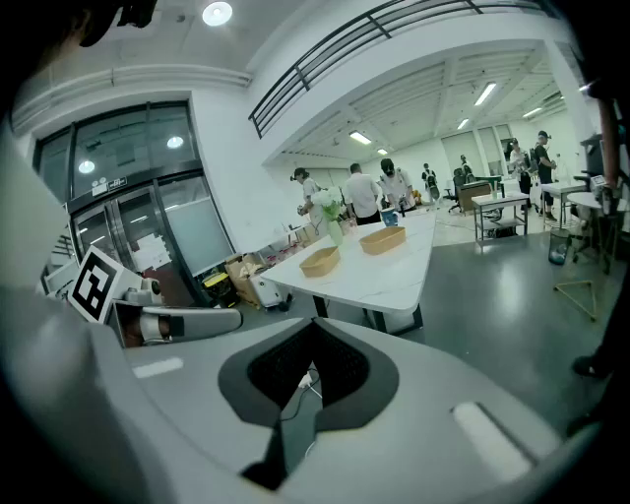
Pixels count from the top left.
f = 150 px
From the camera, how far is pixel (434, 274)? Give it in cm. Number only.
128
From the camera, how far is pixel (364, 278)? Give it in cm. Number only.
38
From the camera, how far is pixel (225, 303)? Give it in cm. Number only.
214
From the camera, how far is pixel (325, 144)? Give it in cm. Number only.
370
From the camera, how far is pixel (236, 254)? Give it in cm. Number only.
257
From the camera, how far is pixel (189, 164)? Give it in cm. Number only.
210
